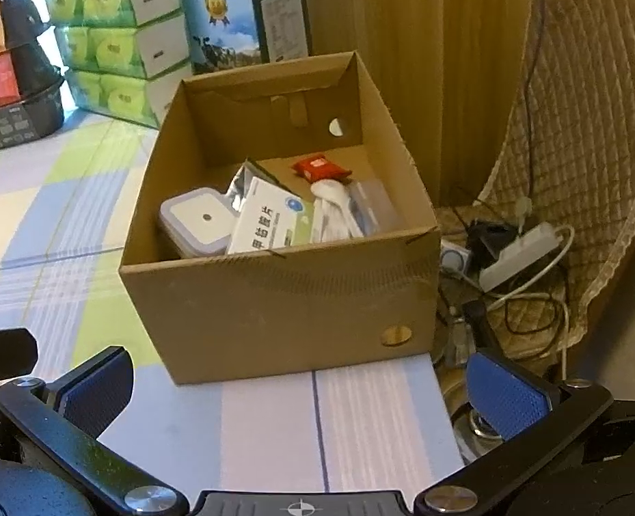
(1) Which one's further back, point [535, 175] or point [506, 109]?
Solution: point [506, 109]
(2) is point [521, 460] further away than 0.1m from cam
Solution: no
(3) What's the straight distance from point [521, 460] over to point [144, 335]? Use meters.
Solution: 0.428m
